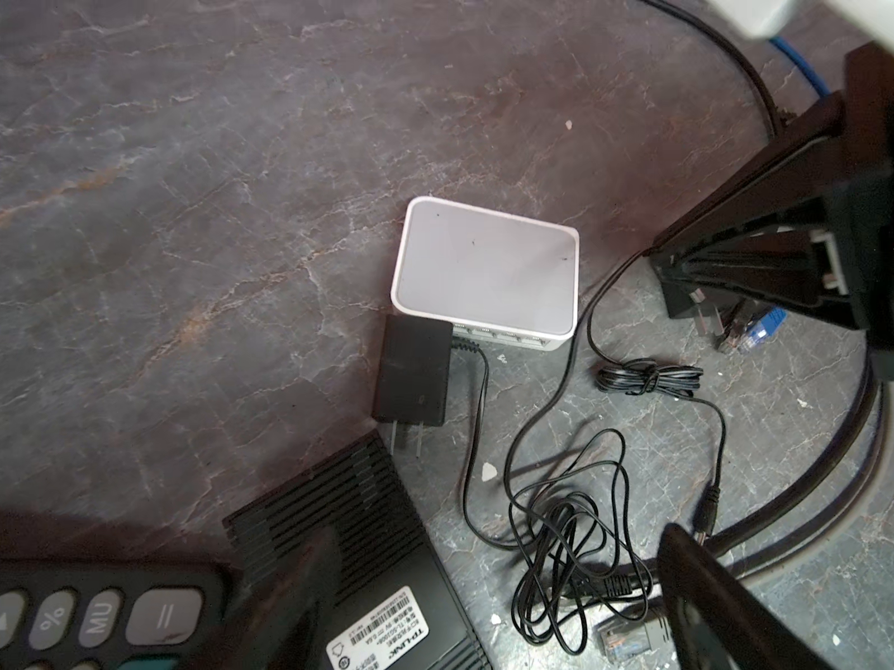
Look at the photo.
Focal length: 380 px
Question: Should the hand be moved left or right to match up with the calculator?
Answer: Hmm, left.

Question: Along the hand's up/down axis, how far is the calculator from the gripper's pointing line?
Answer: Nudge it 6.1 cm down.

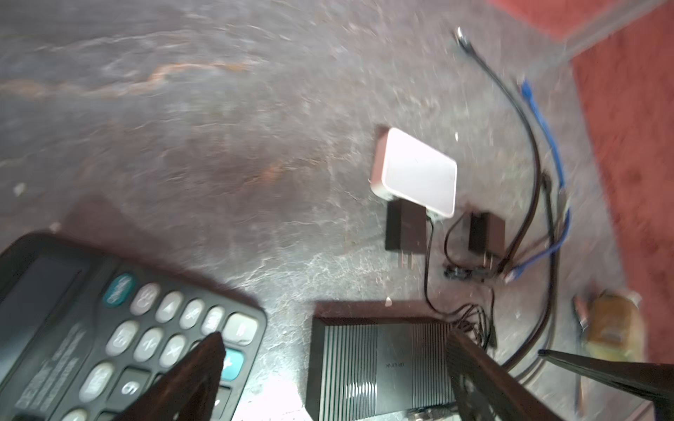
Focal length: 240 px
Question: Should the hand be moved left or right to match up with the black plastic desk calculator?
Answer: Hmm, left.

